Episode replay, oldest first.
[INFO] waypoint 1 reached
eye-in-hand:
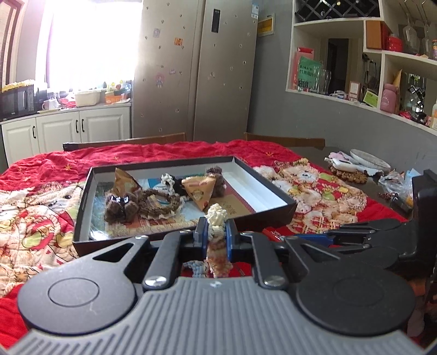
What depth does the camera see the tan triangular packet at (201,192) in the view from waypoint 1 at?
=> 12.7in
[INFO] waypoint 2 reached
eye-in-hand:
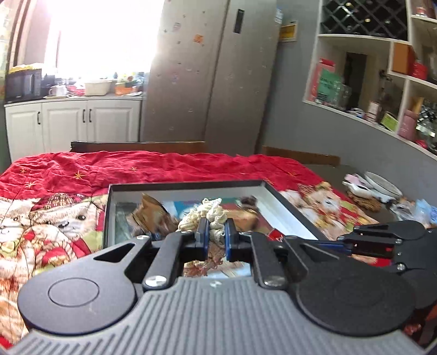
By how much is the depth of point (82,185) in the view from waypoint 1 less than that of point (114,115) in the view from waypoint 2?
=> 43.1in
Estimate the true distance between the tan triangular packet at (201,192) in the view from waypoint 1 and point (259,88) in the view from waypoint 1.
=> 57.3in
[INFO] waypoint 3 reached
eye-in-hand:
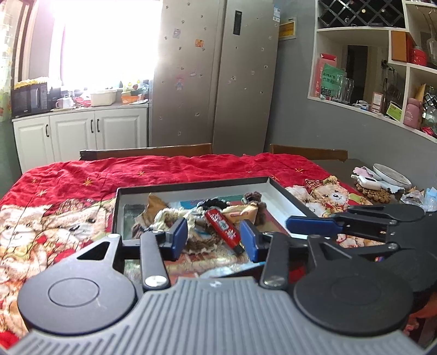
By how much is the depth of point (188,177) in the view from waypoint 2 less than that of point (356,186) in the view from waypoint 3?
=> 4.2in
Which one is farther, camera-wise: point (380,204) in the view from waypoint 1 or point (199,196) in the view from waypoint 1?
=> point (380,204) in the view from waypoint 1
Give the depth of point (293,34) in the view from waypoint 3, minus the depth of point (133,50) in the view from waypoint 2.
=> -14.9in
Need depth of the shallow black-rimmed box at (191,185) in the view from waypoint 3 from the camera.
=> 15.2in
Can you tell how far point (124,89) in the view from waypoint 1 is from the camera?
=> 62.5in
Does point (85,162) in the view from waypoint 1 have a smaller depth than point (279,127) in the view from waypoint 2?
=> yep
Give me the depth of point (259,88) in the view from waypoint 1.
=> 60.1in
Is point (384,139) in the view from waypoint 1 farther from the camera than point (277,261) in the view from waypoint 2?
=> yep
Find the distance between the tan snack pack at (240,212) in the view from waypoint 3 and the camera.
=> 12.2in
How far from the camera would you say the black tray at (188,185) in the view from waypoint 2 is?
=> 14.8in
